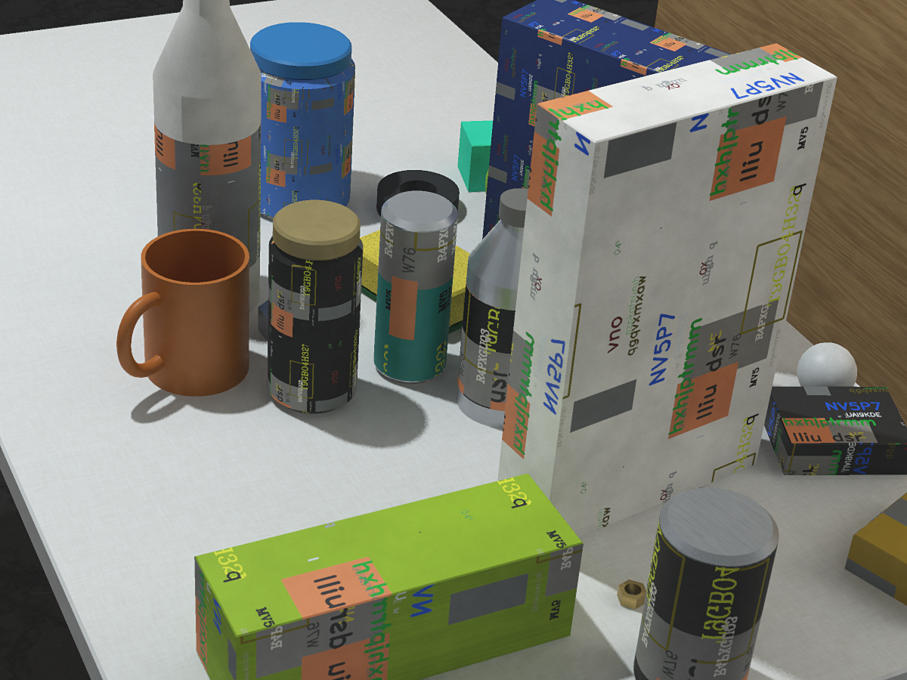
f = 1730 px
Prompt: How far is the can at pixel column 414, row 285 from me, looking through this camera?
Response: 119.8 cm

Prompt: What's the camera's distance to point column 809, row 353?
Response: 125.3 cm

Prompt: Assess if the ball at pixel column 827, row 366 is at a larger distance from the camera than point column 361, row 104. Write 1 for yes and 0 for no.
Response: 0

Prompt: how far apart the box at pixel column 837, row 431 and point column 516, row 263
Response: 25.2 cm

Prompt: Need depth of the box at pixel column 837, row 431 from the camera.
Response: 119.0 cm

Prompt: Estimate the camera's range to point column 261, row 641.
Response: 93.0 cm

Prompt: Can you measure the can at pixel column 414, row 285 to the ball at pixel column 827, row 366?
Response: 30.3 cm

